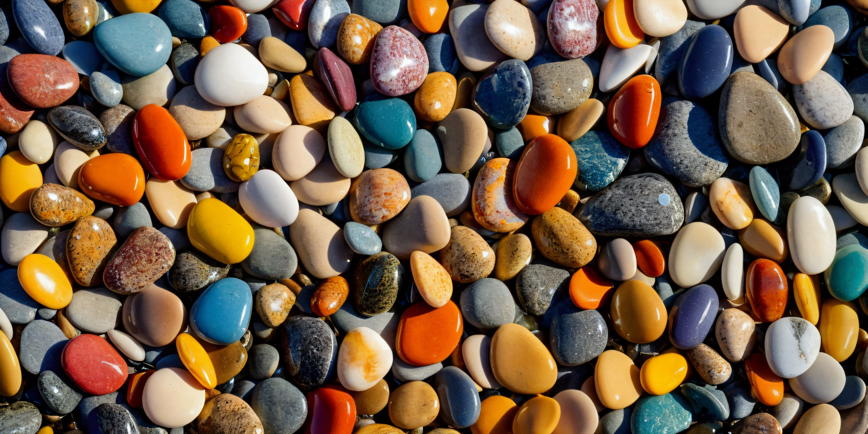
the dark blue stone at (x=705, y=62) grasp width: 1.0 inches
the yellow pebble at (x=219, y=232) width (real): 1.0 inches
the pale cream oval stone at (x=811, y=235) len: 1.6 inches
